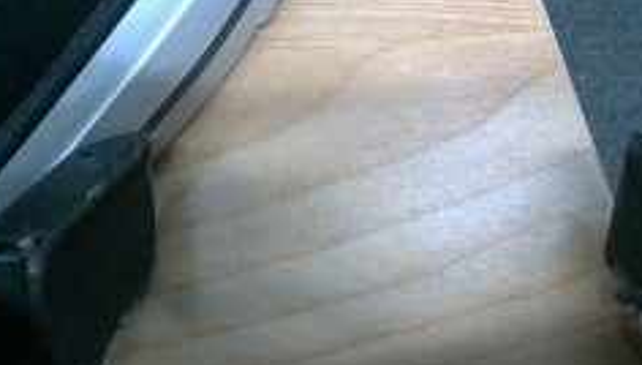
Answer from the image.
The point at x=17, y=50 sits 79 mm from the camera.
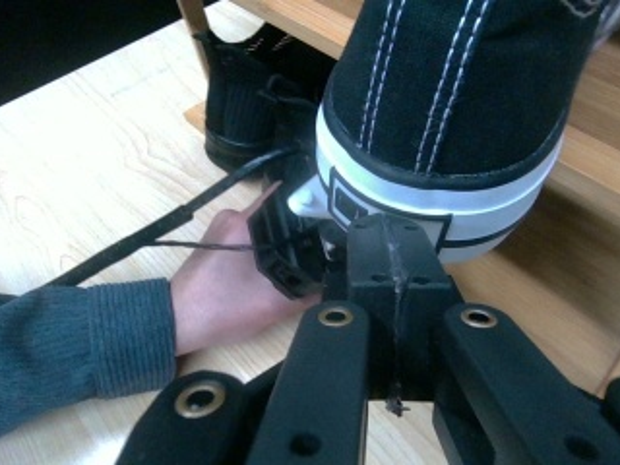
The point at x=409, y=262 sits 87 mm from the camera.
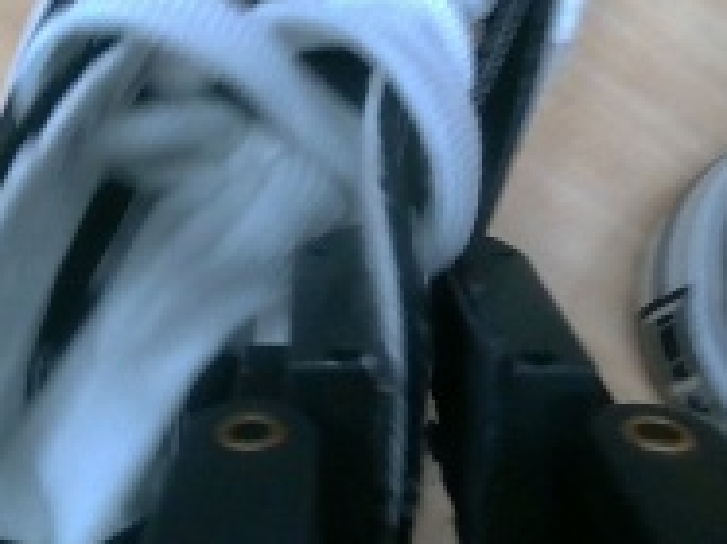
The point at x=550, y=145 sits 171 mm from the camera.
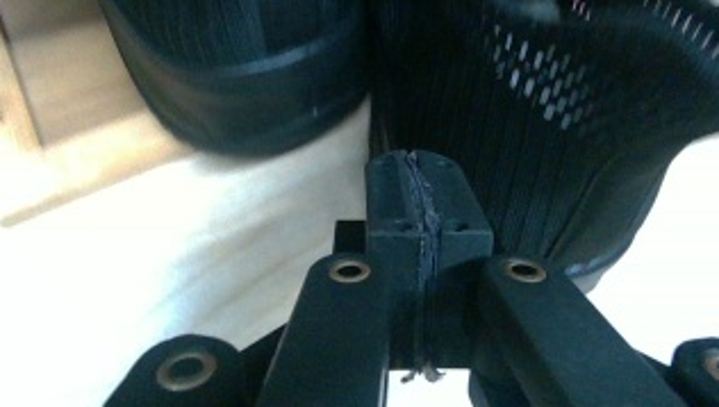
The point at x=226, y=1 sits 130 mm from the camera.
